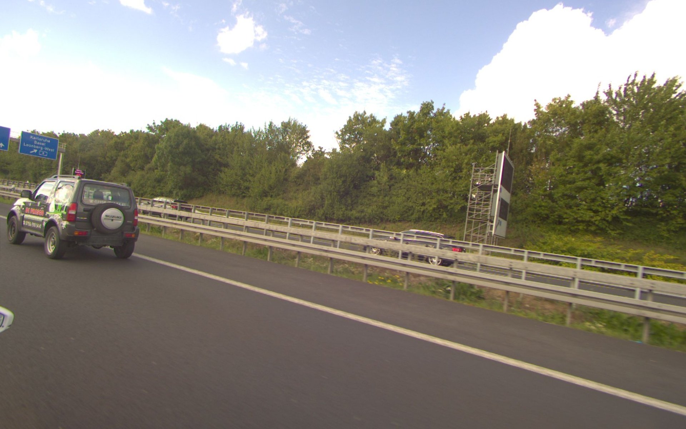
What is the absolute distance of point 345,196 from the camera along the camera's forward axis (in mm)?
36982

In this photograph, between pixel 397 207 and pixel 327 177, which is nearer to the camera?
pixel 397 207

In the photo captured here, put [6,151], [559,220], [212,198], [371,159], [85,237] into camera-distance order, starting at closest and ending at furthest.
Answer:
[85,237], [559,220], [371,159], [212,198], [6,151]

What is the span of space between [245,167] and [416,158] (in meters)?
21.9

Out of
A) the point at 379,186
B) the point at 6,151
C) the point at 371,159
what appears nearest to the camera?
the point at 379,186

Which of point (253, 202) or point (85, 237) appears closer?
point (85, 237)

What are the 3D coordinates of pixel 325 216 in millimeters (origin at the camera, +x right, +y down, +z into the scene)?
(-2021, -798, 36844)

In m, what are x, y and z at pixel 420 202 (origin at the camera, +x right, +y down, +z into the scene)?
(7.16, -2.01, 33.37)

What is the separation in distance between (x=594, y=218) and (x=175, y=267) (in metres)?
28.5

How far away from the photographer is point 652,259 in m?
23.9

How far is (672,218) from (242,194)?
42.7m

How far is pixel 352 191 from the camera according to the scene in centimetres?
3569

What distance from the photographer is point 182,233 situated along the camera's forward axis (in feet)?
51.4

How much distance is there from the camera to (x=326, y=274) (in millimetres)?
10317

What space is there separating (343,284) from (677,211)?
92.2ft

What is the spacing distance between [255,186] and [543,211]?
30298 mm

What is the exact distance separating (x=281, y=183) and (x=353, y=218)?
12.9 metres

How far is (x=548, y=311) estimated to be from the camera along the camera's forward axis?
881cm

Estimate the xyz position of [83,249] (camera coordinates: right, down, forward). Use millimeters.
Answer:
(-4954, 468, 6690)

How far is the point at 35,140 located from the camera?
2283 inches

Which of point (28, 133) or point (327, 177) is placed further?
point (28, 133)

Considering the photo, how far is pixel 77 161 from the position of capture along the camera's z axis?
2637 inches

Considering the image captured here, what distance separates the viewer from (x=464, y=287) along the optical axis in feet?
33.0
